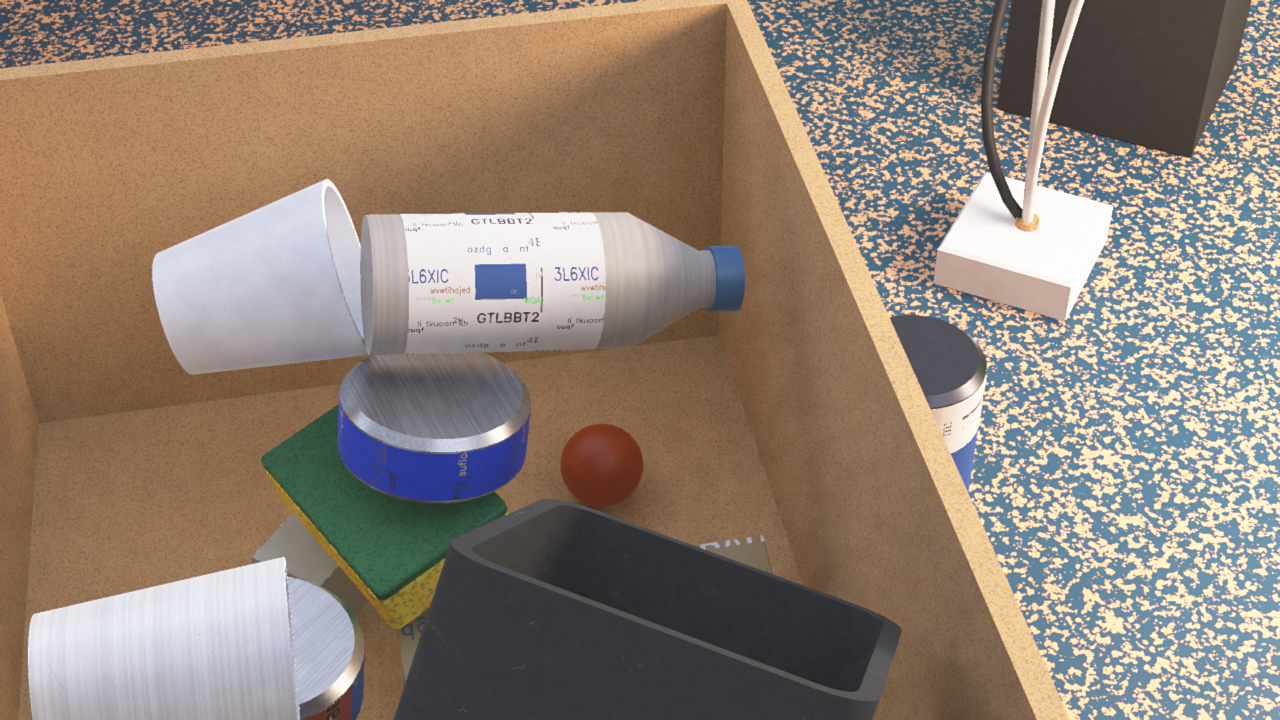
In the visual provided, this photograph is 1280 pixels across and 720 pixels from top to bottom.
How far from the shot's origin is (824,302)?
82.9 cm

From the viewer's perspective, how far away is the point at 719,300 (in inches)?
34.01

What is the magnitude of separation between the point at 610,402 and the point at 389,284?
10.38 inches

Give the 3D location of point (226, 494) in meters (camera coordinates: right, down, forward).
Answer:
(-0.216, 0.070, 1.000)

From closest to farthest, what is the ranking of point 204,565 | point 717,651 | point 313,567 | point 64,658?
point 717,651 → point 64,658 → point 313,567 → point 204,565

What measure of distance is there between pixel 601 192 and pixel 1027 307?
0.27 meters

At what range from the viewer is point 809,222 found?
837 mm

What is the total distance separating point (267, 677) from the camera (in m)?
0.69

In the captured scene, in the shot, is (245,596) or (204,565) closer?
(245,596)

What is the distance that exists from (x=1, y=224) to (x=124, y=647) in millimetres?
343

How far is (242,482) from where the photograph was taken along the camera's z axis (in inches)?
39.64

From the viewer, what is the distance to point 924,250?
45.51 inches

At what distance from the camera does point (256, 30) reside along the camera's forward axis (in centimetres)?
135.0

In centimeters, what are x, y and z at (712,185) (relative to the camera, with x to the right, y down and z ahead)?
(3.9, -9.3, 102.3)

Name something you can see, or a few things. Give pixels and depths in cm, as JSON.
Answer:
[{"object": "cup", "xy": [265, 287], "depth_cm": 83.4}, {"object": "can", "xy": [433, 425], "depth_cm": 82.5}]

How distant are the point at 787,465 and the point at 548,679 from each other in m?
0.38

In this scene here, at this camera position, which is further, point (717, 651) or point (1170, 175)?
point (1170, 175)

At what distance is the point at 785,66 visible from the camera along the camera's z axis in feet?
4.30
